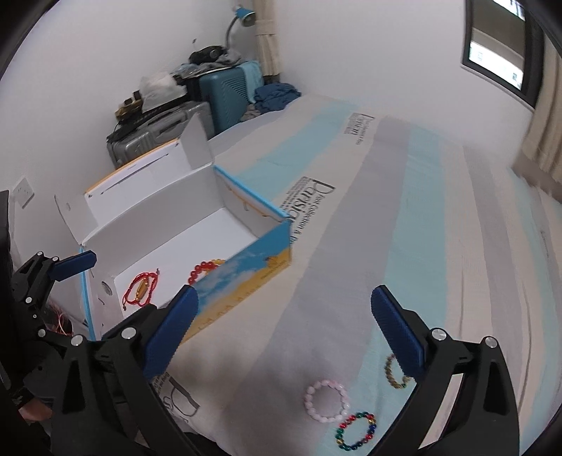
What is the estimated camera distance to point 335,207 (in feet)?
1.686

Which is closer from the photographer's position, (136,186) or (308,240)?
(308,240)

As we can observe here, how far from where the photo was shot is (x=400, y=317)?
0.078m

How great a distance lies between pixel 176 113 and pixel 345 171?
2.294ft

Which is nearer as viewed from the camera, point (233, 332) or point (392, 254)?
point (233, 332)

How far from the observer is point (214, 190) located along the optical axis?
46.0 cm

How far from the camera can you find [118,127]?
0.602 metres

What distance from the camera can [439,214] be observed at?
49.9cm

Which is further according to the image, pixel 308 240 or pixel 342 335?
pixel 308 240

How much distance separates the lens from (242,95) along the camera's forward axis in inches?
36.10

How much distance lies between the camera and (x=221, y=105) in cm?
84.5

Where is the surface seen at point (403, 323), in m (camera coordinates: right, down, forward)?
(0.048, 0.040, 0.074)

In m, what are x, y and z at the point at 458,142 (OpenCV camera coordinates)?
(0.897, -0.450, 0.800)

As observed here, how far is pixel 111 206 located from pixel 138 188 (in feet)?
0.331

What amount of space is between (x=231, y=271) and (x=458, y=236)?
559 mm

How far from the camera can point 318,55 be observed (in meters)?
0.861

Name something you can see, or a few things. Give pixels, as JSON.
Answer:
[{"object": "pink bead bracelet", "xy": [325, 400]}, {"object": "multicoloured bead bracelet", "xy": [355, 430]}]

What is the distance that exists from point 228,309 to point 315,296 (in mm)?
147
